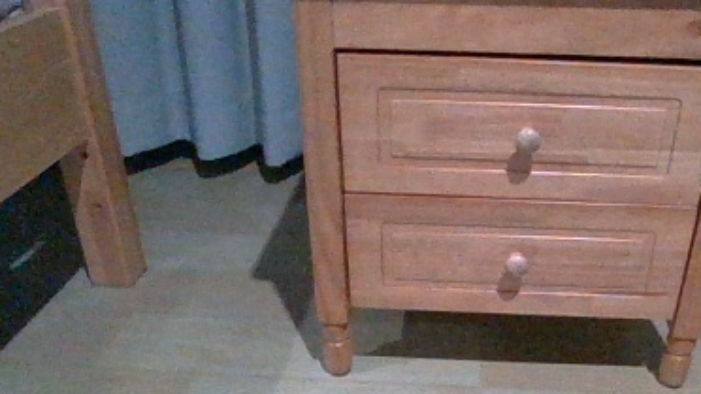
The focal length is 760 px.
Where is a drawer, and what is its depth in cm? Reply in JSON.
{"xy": [466, 127], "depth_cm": 73.0}
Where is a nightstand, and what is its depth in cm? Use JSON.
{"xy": [534, 95], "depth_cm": 71.3}
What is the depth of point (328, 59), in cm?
69.0
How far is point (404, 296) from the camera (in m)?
0.832
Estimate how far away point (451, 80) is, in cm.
70.6
